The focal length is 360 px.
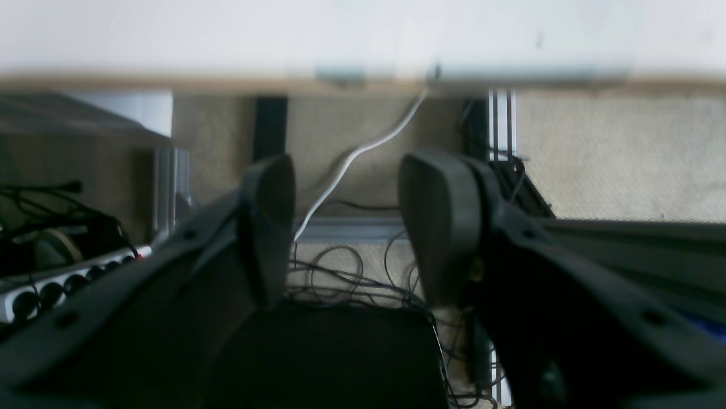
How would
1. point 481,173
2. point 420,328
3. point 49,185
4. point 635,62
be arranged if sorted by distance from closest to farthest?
point 481,173, point 635,62, point 420,328, point 49,185

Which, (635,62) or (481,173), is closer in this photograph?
(481,173)

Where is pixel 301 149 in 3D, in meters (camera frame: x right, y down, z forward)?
(-0.163, -0.147, 0.957)

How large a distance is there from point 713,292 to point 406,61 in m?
0.251

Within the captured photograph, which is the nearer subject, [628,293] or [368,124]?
[628,293]

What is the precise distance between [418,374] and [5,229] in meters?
1.279

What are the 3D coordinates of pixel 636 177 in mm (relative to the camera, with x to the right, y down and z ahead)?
(651, -63, 848)

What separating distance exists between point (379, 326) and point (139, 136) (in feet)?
2.789

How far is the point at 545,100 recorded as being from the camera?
35.02 inches

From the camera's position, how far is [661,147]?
0.842 m

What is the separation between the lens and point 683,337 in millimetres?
53

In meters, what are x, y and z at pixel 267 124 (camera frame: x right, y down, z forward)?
(-0.253, -0.214, 0.956)

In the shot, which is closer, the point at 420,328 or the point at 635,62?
the point at 635,62

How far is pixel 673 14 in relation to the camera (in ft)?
0.400

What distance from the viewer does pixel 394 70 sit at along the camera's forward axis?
0.439ft

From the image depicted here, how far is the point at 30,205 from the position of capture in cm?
106.6

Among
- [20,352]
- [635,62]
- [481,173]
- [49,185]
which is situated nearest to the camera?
[20,352]

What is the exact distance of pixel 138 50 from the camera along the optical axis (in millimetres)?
147

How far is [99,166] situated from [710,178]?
1578 mm

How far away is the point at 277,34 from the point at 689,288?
0.994 ft

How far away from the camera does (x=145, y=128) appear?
949mm

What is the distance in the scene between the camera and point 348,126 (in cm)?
93.9

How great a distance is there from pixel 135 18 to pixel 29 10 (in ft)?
0.175
